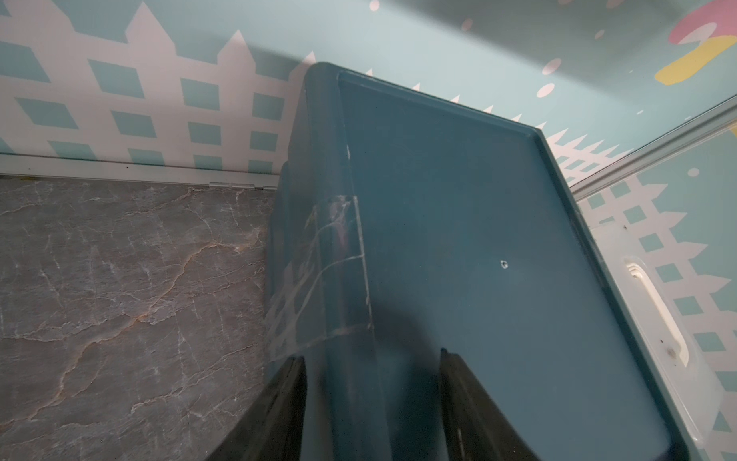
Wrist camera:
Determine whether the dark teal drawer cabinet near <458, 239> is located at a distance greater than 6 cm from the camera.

Yes.

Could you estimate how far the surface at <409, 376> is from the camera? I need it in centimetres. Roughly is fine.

9 cm.

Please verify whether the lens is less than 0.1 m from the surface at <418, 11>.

No.

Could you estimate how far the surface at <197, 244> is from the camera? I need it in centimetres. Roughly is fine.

28 cm.

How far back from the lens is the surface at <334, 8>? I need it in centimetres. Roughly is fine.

21 cm.

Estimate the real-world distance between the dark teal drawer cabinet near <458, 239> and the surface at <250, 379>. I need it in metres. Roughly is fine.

0.24 m.

